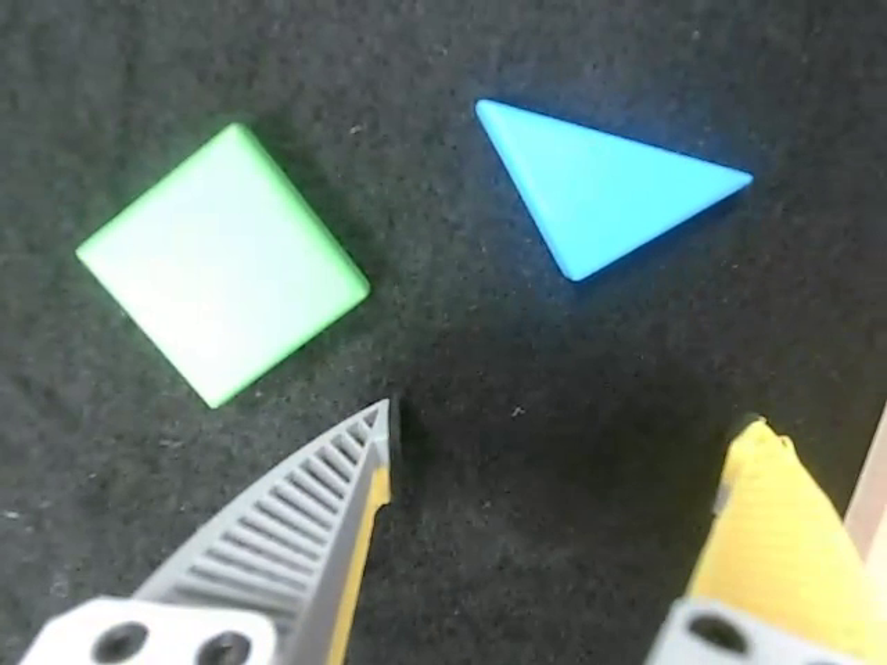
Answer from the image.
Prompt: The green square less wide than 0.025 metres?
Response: no

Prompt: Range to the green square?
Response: 0.106 metres

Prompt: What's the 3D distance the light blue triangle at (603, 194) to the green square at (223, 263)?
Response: 0.065 metres

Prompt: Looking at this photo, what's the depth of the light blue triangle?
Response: 0.105 metres

